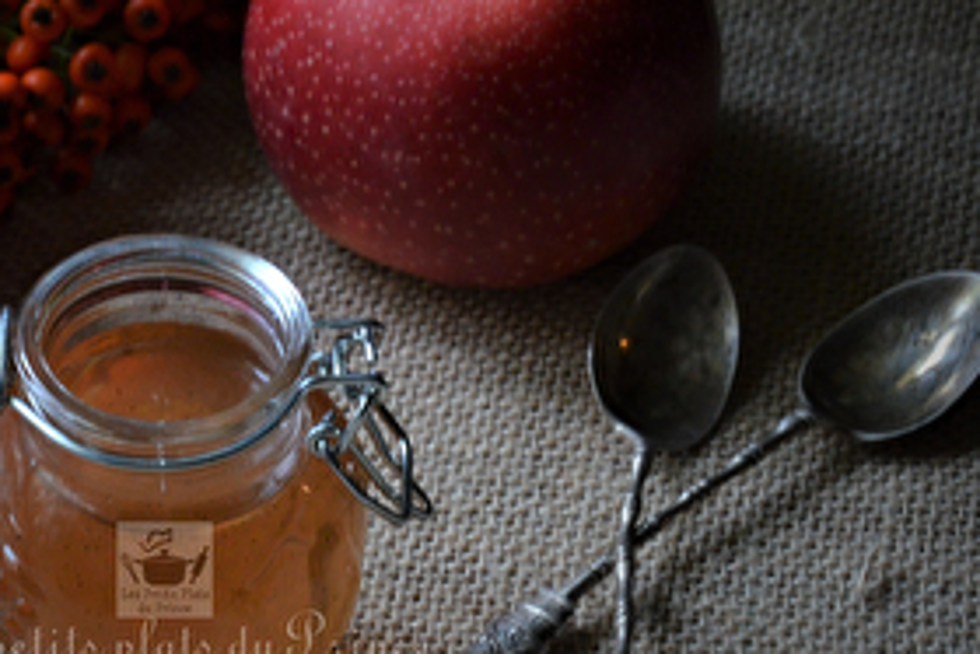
Prompt: Seen from the camera, which is farther off, the metal clasp on jar at (327, 372) or the red apple?
Response: The red apple.

Prompt: What distance is there between the metal clasp on jar at (327, 372) and the clamp-top glass jar at (110, 491)?
Response: Approximately 4 centimeters.

